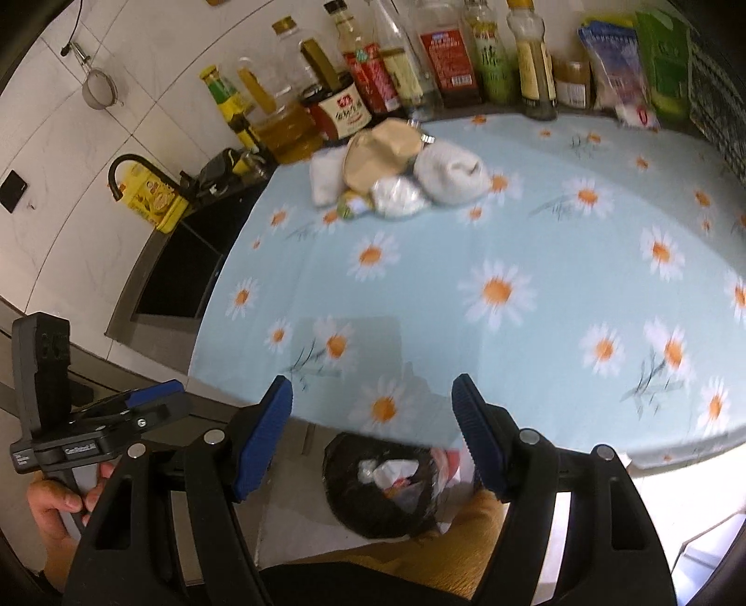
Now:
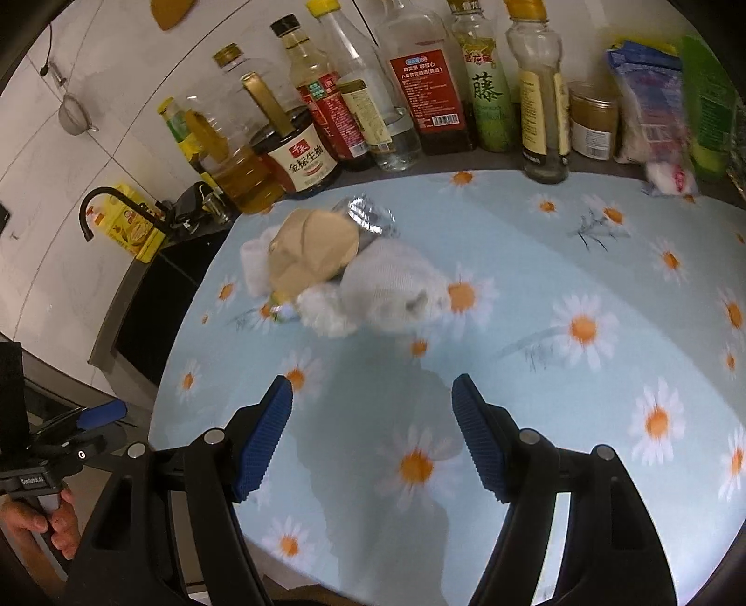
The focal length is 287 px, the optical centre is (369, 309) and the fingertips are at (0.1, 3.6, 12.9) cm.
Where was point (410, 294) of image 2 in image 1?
[470, 164]
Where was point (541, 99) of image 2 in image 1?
[533, 60]
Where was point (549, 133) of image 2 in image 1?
[540, 83]
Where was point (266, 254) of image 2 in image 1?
[341, 160]
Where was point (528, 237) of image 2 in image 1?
[536, 150]
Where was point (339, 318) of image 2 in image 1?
[414, 191]
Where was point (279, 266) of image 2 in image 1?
[357, 163]
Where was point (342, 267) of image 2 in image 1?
[414, 157]
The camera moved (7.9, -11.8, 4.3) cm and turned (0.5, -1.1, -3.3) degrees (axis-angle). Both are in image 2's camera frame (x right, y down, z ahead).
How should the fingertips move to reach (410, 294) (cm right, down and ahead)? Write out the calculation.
In image 1: (470, 164)
Lens distortion: too large to triangulate
Depth by eye ≈ 18.4 cm
Right of the camera = (x - centre x) · depth / focal length = (410 - 369) · 18.4 / 287 = 2.6 cm
Down from the camera = (y - centre y) · depth / focal length = (294 - 309) · 18.4 / 287 = -1.0 cm
From the fingertips = (right, down, depth) - fingertips = (2.6, -1.0, 18.4) - (0.1, 3.6, 12.9) = (2.5, -4.6, 5.5) cm
Is that point where the fingertips would close? no
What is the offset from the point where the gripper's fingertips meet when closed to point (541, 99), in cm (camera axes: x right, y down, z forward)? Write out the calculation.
In image 1: (533, 60)
Lens distortion: too large to triangulate
Depth by eye ≈ 16.4 cm
Right of the camera ≈ 14.9 cm
Down from the camera ≈ -18.2 cm
From the fingertips = (right, down, depth) - fingertips = (14.9, -18.2, 16.4) - (0.1, 3.6, 12.9) = (14.8, -21.8, 3.5) cm
Is that point where the fingertips would close? no
